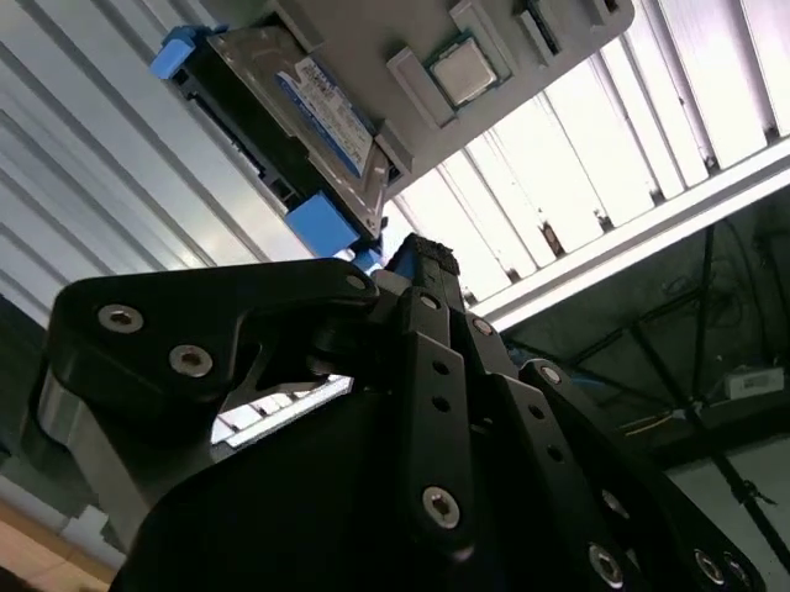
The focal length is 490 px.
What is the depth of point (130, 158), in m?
0.36
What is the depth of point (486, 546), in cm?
7.0
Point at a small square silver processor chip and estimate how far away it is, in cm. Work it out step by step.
Location: (462, 70)
Opposite edges: (448, 49), (478, 94)
Apparent span = √((478 − 448)² + (94 − 49)²) = 54 px
Physical span ≈ 3.3 cm
Distance = focal length × physical span ÷ apparent span = 490 × 3.3 ÷ 54 = 29.9 cm
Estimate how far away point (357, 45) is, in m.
0.31
